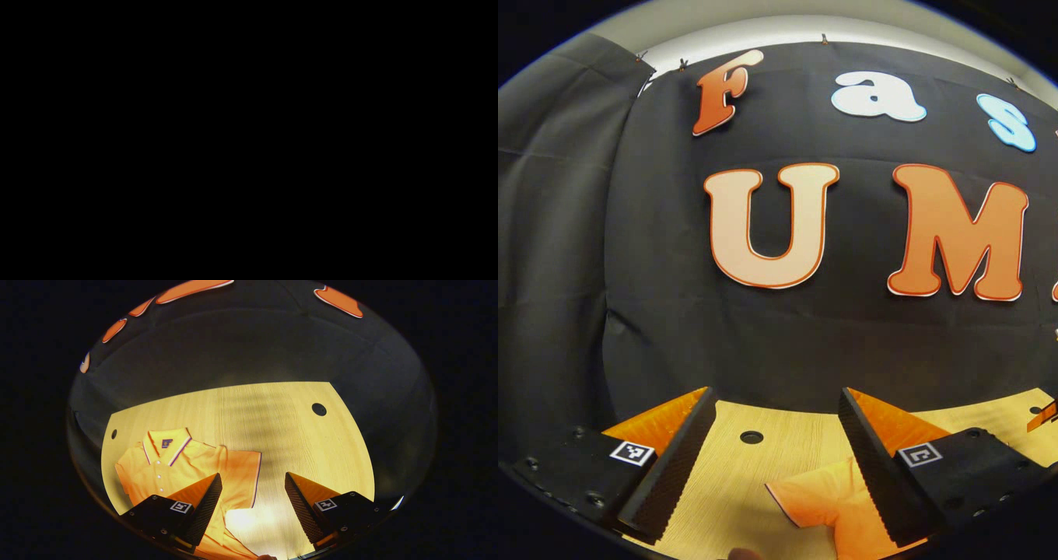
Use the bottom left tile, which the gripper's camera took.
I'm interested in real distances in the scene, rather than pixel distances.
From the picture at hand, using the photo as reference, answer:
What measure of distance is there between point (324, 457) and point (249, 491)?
8.45 inches

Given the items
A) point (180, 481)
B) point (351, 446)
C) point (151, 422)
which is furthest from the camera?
point (151, 422)

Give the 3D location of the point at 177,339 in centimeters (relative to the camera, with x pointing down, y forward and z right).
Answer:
(-21.8, 18.7, -16.4)

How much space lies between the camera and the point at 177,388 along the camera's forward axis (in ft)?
1.20

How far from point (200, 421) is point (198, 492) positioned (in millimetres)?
279

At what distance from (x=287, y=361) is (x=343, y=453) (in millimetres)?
341

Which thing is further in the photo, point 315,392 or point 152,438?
point 315,392

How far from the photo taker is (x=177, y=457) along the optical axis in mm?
276

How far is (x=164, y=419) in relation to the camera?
349 millimetres

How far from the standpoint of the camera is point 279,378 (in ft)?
1.31

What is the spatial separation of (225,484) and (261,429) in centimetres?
18.3

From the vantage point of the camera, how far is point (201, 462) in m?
0.28

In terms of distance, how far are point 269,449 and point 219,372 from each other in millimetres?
281

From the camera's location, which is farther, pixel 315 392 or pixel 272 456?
pixel 315 392

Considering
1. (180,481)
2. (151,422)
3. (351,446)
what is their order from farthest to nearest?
(151,422) > (351,446) > (180,481)

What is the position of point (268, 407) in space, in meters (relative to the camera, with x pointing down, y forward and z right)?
(-0.052, 0.363, 0.059)

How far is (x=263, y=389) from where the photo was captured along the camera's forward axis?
0.41 metres

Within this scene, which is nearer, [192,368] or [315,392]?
[192,368]

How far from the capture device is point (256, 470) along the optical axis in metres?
0.27

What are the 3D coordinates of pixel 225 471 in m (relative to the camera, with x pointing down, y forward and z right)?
(0.126, 0.265, -0.056)

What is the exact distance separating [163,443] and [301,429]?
400mm

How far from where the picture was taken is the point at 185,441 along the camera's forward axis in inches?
11.82

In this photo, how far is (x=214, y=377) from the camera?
13.76 inches
